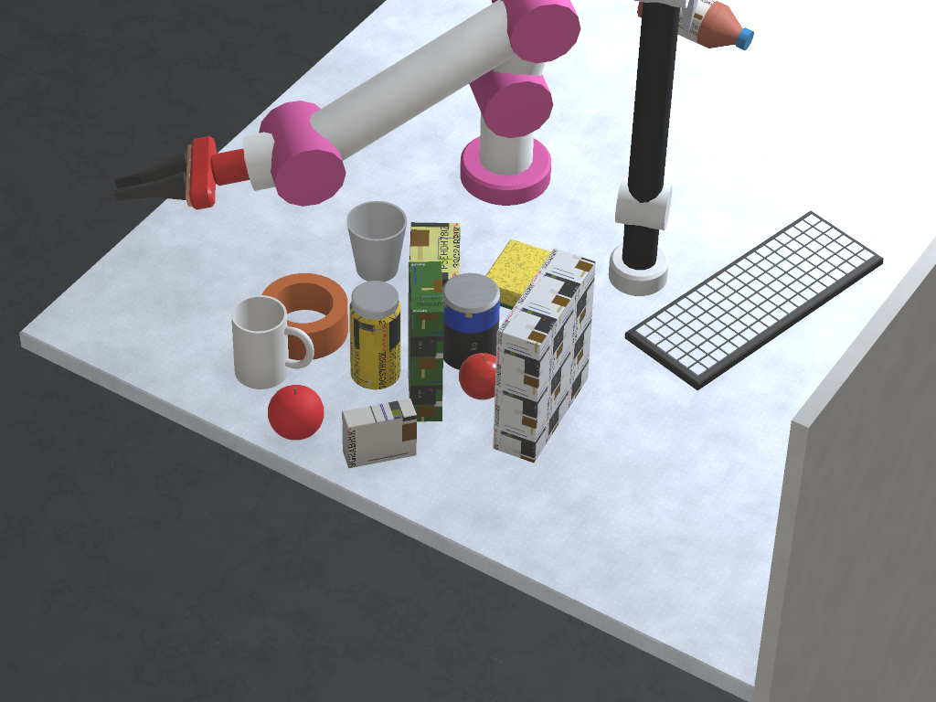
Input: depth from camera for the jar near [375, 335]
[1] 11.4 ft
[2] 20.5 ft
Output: [1] 11.4 ft
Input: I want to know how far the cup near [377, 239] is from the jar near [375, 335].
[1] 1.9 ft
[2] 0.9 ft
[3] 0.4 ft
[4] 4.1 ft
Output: [2] 0.9 ft
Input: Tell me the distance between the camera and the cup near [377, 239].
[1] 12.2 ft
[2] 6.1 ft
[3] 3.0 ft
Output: [1] 12.2 ft
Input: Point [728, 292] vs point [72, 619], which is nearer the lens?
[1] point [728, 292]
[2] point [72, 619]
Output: [1] point [728, 292]
